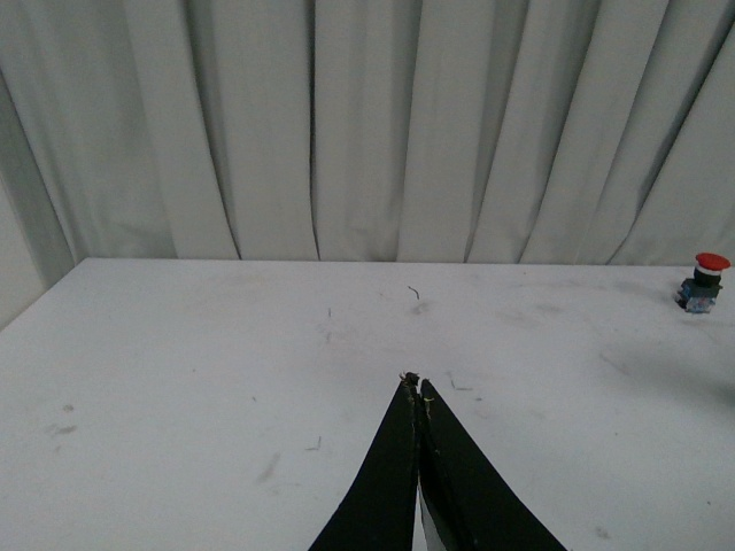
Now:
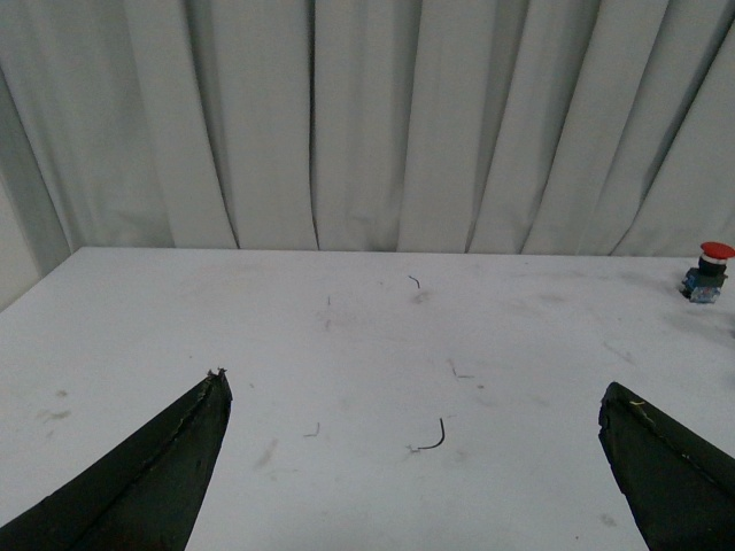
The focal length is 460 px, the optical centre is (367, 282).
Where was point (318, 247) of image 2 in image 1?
[319, 258]
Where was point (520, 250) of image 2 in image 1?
[518, 260]
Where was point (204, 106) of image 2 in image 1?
[206, 120]
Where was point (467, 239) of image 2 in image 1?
[466, 249]
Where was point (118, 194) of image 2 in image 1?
[121, 206]
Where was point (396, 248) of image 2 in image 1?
[396, 258]
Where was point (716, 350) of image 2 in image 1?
[710, 361]
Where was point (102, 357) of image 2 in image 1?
[107, 370]
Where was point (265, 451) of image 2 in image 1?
[268, 465]
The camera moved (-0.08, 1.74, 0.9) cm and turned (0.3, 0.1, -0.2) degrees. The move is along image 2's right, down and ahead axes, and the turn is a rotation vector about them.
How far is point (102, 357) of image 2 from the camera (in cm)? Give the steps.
In image 1: (107, 370)
Lens distortion: small
Corrected for the turn = (107, 370) rotated by (-0.3, -0.1, 0.2) degrees = (105, 372)
Shift in y = 372 - 357 = 15 px
Pixels from centre = 372 - 282 = 90 px
Depth = (focal length * move down - pixels from centre * move ahead) / shift = (460 * 1.74 - 90 * 0.9) / 15 = (800.4 - 81) / 15 = 719.4 / 15 = 48.0 cm
